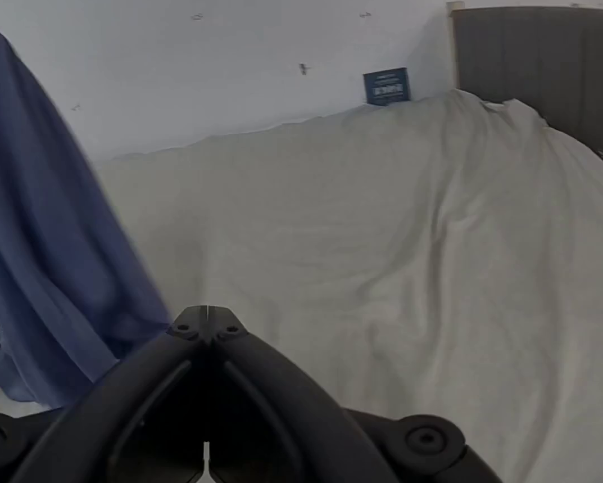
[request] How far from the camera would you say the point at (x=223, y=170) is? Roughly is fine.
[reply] 80 centimeters
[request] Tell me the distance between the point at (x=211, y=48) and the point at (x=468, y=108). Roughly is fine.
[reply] 90 centimeters
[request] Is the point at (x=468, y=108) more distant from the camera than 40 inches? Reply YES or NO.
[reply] NO
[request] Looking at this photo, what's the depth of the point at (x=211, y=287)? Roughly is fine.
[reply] 45 centimeters
